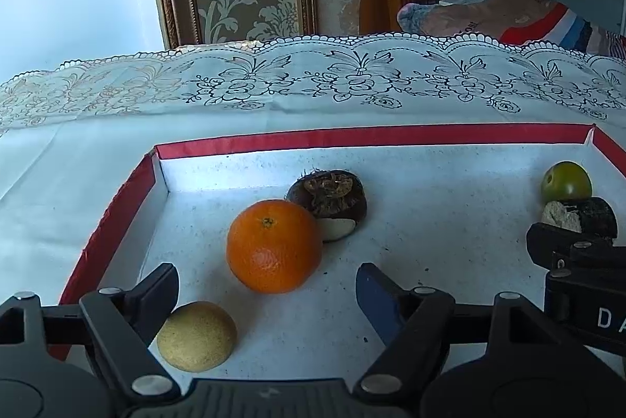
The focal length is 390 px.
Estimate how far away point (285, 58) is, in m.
0.450
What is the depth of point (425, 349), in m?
0.070
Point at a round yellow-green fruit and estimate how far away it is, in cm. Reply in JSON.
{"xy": [198, 336], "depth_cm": 13.3}
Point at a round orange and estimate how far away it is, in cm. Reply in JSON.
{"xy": [273, 242], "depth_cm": 16.1}
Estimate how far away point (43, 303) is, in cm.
17.4
